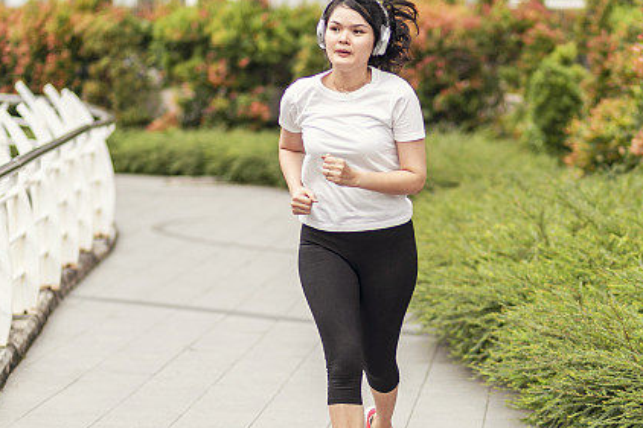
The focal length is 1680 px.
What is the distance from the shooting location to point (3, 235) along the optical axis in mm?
9226

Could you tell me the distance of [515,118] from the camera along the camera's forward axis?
23.7m

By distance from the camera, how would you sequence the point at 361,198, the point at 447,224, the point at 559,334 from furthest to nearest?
1. the point at 447,224
2. the point at 559,334
3. the point at 361,198

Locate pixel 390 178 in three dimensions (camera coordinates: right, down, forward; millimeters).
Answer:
(241, -122, 5836)

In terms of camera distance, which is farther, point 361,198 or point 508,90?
point 508,90

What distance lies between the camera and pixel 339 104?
19.6 ft

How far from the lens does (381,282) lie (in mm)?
6009

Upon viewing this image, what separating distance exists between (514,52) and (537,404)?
18038 millimetres

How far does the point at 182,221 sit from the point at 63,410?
9421 mm

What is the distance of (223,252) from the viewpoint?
588 inches

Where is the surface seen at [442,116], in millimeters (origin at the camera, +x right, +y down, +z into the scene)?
(1799, -1450, 24833)

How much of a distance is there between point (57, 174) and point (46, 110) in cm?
178

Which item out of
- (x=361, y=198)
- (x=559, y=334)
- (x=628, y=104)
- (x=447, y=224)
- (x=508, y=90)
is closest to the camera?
(x=361, y=198)

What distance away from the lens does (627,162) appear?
15.0 meters

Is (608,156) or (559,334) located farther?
(608,156)

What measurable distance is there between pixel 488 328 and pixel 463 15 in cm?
1623

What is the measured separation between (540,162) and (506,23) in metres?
6.89

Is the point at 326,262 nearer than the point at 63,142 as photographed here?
Yes

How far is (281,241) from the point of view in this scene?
15757 mm

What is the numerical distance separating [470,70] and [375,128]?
19.1 m

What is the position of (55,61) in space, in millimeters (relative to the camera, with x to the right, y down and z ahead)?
(-3853, -2216, 24603)

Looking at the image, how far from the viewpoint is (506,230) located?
9.95 m

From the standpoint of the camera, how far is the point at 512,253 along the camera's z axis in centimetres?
973
